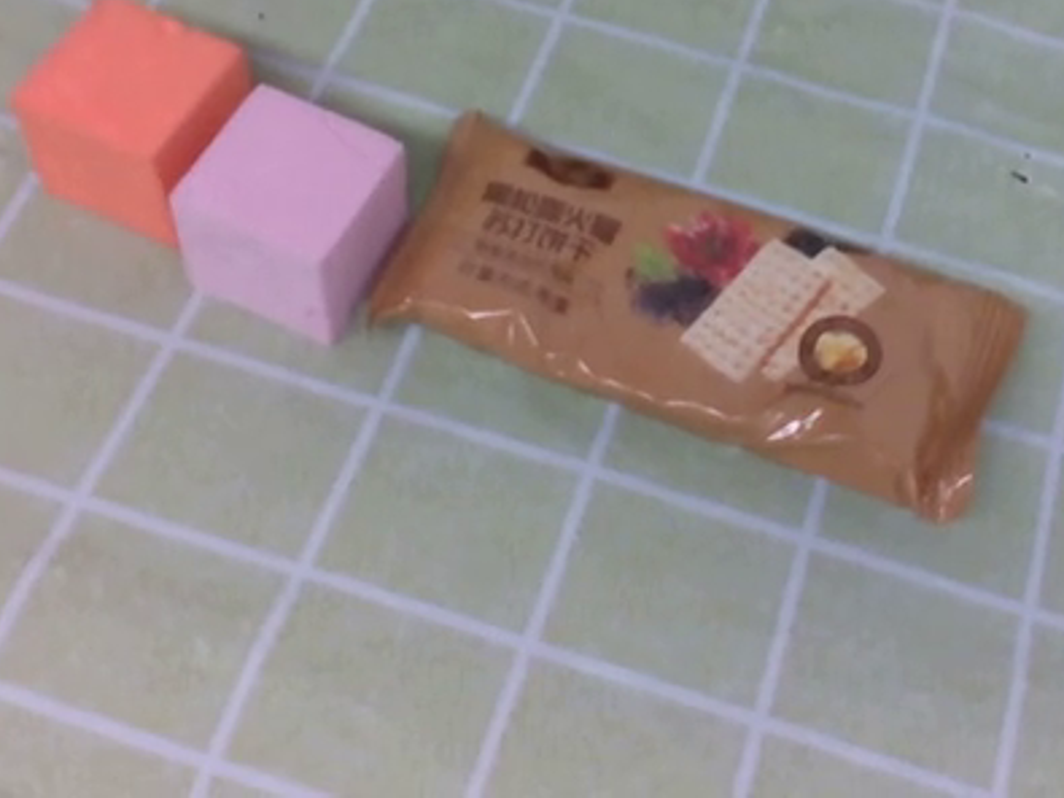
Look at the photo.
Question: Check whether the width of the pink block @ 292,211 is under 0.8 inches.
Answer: No

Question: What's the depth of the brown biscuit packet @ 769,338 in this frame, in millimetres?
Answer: About 354 millimetres from the camera.

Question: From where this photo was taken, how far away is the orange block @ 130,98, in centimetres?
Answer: It's about 35.2 centimetres away.

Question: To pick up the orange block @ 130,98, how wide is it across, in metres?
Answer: Probably around 0.039 metres.

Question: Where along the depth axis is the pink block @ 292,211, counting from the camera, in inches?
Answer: I'd estimate 13.4 inches.

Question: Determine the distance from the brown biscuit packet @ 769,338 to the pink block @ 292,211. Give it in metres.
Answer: Around 0.105 metres, point to point.

